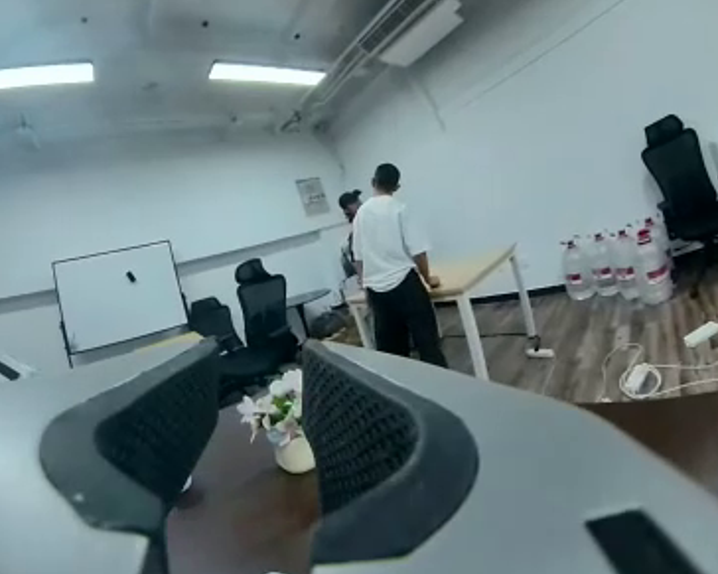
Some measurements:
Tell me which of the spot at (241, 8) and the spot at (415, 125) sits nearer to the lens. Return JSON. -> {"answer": "spot at (241, 8)"}
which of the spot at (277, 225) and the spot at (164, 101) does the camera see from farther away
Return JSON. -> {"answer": "spot at (277, 225)"}
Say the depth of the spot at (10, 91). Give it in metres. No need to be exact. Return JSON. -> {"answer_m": 1.1}
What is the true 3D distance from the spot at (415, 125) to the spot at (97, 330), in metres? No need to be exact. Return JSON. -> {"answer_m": 4.2}
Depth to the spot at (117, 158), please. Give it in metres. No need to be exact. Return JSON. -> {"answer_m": 2.4}
